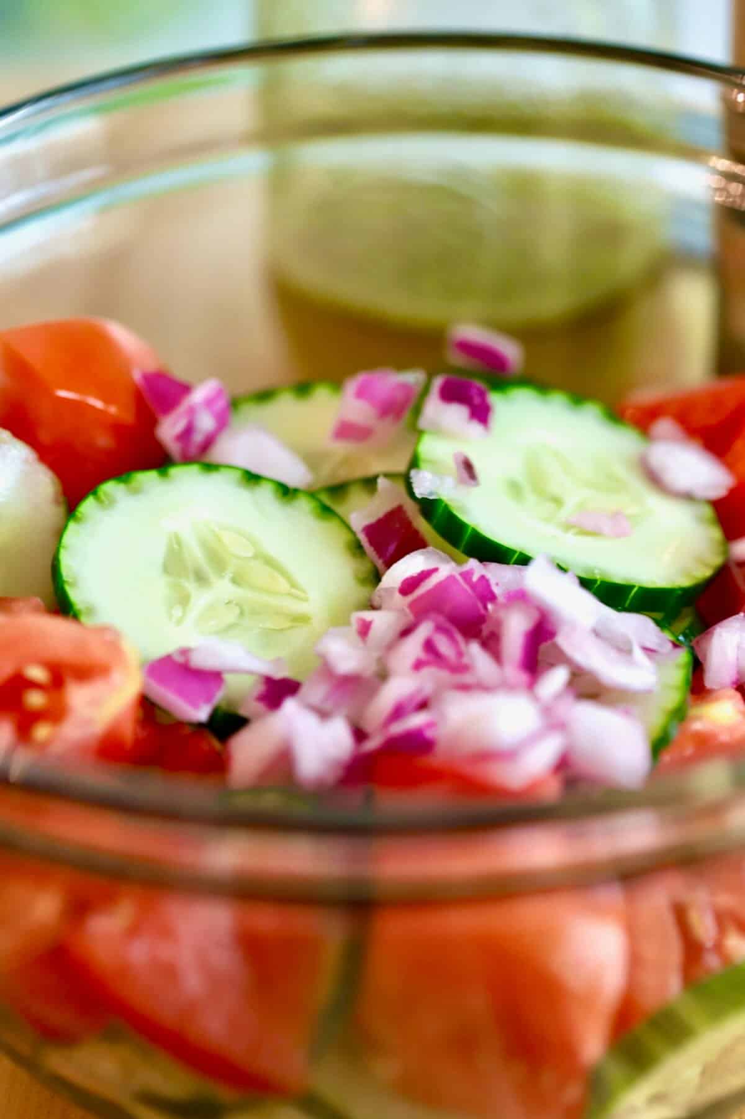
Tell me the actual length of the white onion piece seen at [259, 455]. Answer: The physical length of the white onion piece seen at [259, 455] comes to roughly 15 millimetres.
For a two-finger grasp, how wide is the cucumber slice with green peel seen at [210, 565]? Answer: In reality, the cucumber slice with green peel seen at [210, 565] is 43 millimetres wide.
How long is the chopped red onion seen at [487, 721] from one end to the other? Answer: The object referred to as the chopped red onion seen at [487, 721] is roughly 12 millimetres long.
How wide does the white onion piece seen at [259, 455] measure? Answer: The real width of the white onion piece seen at [259, 455] is roughly 7 millimetres.
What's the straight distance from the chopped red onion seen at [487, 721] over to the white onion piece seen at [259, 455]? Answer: The direct distance between the chopped red onion seen at [487, 721] and the white onion piece seen at [259, 455] works out to 81 millimetres.
